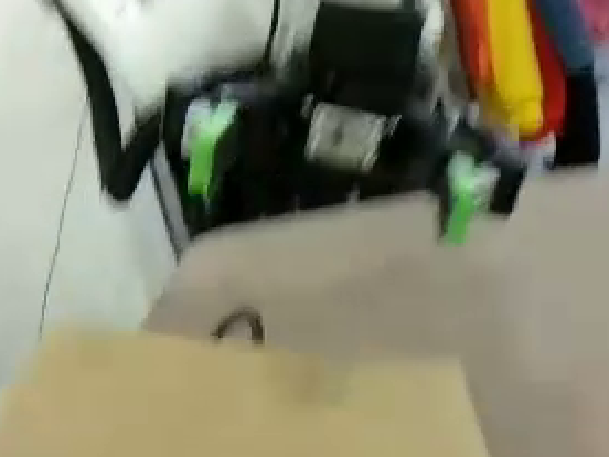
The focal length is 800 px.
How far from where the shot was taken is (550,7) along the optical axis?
159.0cm

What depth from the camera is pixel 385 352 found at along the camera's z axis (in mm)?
535

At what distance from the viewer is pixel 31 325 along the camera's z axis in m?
1.764

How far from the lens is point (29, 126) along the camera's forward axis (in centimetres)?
163.3

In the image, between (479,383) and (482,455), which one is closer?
(482,455)

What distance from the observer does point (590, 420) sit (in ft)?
1.349

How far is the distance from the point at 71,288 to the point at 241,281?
1.158 m

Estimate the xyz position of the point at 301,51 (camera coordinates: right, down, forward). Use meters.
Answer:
(-0.003, -0.085, 0.380)

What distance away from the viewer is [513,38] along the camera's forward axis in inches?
63.23

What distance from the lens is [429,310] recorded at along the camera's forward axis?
0.579m

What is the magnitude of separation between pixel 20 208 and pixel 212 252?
1.030m

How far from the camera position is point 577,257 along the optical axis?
602mm

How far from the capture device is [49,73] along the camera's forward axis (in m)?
1.613

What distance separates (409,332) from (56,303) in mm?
1373

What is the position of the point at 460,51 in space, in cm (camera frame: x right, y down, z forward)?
(34.0, -39.8, 173.2)

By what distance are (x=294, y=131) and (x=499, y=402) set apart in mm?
213

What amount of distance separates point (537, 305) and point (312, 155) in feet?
0.891

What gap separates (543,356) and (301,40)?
0.248 meters

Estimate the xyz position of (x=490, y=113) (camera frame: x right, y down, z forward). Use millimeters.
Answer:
(405, -257, 1711)
